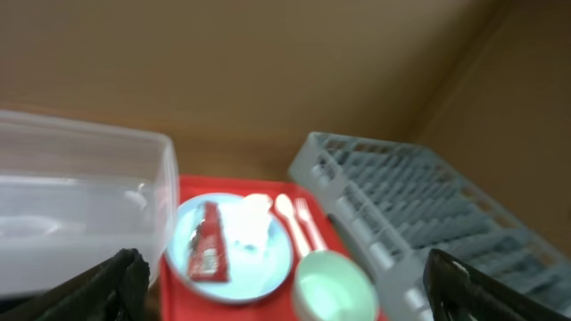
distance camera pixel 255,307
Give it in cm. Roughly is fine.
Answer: 37
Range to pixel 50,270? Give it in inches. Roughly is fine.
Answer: 10
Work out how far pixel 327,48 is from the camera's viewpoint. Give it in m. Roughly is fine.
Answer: 0.68
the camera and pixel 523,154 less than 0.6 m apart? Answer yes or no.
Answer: No.
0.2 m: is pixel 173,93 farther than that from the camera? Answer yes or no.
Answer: Yes.
